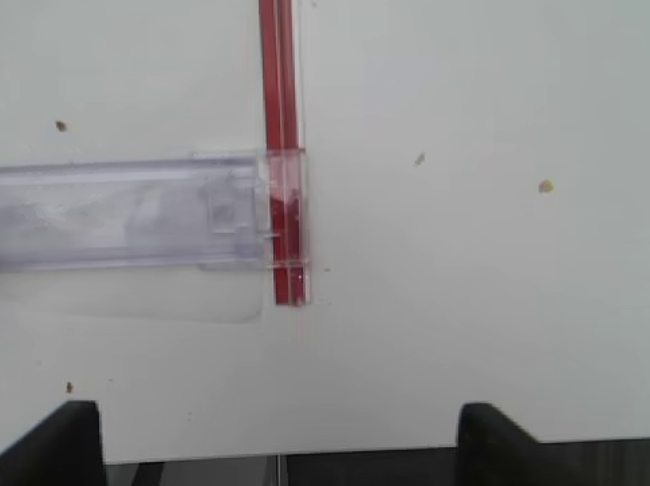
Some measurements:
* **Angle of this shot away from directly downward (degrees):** 12 deg
